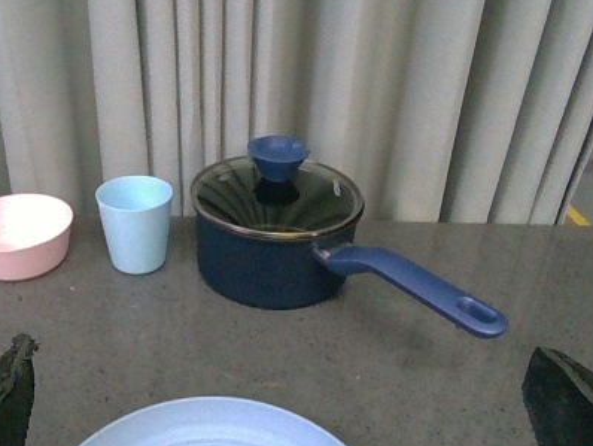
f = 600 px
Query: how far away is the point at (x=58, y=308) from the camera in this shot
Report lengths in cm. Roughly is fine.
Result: That's 55 cm.
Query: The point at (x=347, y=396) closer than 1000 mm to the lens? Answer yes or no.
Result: yes
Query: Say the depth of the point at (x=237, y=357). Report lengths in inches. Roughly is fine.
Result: It's roughly 20 in from the lens.
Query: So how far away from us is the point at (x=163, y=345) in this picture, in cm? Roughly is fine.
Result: 52 cm or so.
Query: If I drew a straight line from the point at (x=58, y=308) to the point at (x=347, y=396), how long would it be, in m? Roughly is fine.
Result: It comes to 0.28 m.
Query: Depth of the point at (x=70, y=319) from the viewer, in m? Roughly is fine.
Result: 0.53 m or so.
